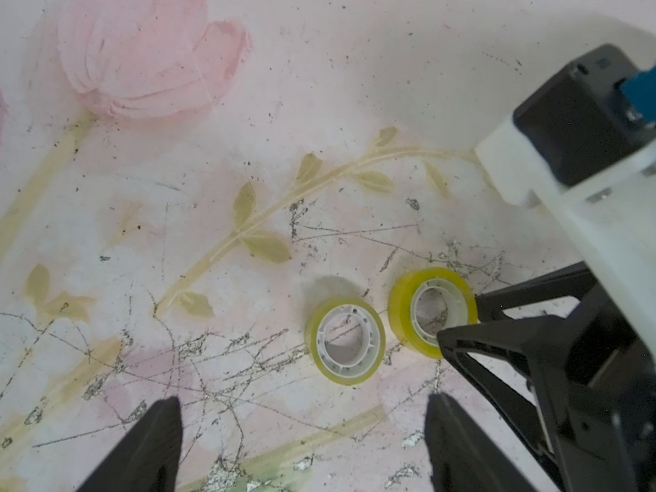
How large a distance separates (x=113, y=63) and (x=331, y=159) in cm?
14.2

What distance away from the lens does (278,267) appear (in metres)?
0.224

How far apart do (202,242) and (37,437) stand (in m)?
0.117

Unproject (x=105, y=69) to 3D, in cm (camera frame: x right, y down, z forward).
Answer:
(-13.3, -9.8, 21.0)

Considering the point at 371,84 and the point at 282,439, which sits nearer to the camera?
the point at 282,439

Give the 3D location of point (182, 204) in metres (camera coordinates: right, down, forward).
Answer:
(-0.084, -0.023, 0.214)

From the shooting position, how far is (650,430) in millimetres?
134

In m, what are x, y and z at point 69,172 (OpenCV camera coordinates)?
(-0.144, -0.039, 0.201)

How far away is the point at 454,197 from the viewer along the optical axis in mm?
255

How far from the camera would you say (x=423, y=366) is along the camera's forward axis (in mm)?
239

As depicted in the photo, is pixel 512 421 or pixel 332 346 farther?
pixel 332 346

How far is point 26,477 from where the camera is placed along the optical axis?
18.6 centimetres

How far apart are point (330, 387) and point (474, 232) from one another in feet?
0.423

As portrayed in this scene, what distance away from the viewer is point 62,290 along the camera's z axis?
0.643ft

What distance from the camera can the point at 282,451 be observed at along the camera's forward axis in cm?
21.5

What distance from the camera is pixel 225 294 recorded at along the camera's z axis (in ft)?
0.707

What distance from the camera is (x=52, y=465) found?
0.189m

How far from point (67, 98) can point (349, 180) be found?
172mm

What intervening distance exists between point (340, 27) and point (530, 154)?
0.167 metres

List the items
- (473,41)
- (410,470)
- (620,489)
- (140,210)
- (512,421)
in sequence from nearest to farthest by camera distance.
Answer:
(620,489) → (512,421) → (140,210) → (410,470) → (473,41)

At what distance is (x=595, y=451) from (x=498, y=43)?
250 millimetres

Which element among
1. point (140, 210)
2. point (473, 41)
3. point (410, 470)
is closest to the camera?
point (140, 210)

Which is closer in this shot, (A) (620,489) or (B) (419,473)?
(A) (620,489)
